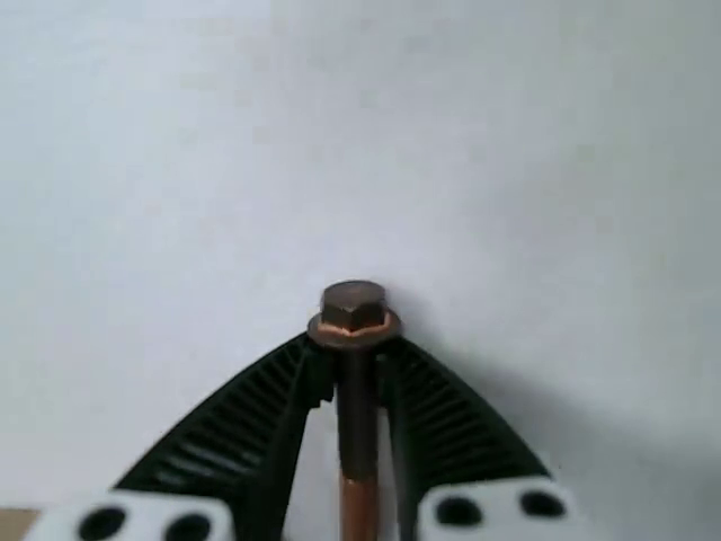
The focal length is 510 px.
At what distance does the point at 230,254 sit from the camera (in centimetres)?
15.3

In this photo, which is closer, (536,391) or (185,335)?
(536,391)

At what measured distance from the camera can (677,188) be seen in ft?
0.355

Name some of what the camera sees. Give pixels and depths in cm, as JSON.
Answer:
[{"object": "copper bolt", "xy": [355, 319], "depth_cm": 12.3}]

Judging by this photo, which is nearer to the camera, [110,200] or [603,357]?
[603,357]

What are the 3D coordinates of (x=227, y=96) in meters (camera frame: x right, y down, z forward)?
(-0.037, -0.048, 0.141)

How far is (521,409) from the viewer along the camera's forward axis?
0.427 ft

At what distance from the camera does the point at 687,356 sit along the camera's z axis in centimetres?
11.5

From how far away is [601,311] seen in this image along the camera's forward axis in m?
0.119

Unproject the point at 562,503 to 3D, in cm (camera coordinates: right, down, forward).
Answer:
(3.0, 3.5, 7.7)

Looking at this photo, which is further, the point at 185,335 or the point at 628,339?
the point at 185,335

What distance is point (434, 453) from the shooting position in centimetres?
9.0

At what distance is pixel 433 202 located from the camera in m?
0.126

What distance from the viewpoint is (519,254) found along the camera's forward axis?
0.122m

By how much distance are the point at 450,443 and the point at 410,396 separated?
15 millimetres

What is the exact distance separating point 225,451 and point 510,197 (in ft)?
0.271

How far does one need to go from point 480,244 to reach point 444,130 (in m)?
0.029
